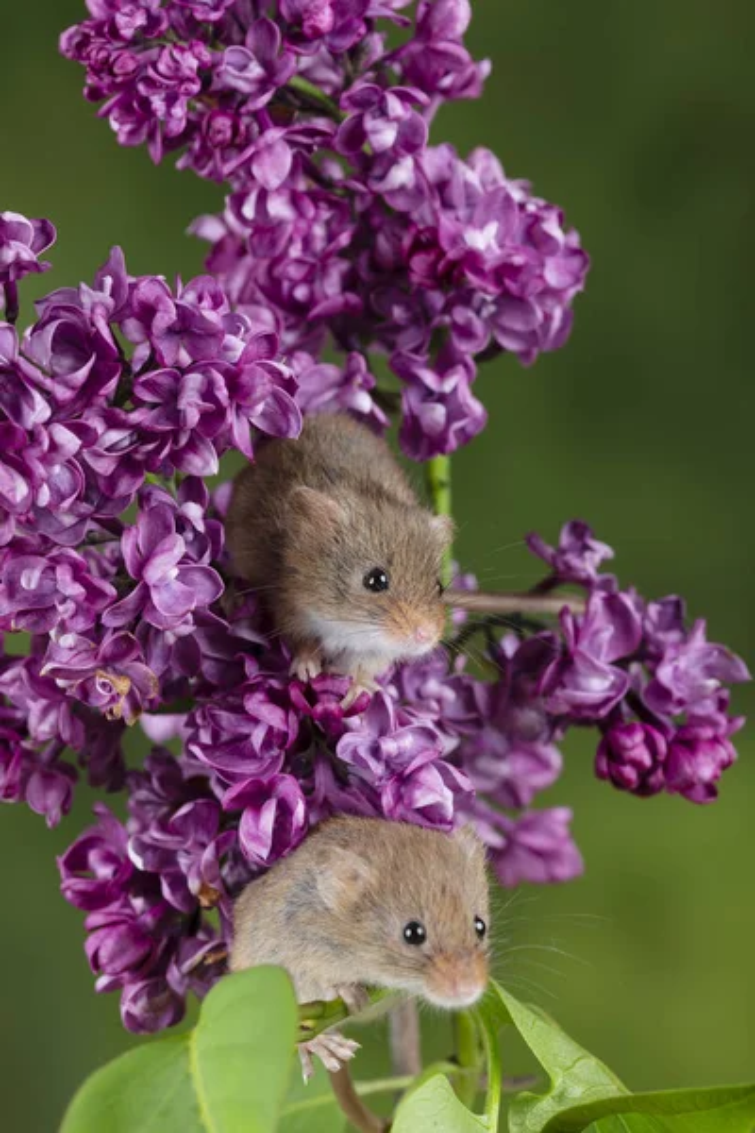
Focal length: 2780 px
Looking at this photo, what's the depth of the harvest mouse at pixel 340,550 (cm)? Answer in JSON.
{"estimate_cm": 40}
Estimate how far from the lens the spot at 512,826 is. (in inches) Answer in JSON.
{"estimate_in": 17}
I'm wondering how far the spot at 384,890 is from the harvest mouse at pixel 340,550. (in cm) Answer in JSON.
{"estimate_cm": 5}
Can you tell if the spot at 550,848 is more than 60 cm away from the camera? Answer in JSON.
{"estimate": false}
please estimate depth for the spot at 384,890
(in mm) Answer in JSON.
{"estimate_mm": 369}
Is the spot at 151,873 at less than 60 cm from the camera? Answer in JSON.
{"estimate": true}
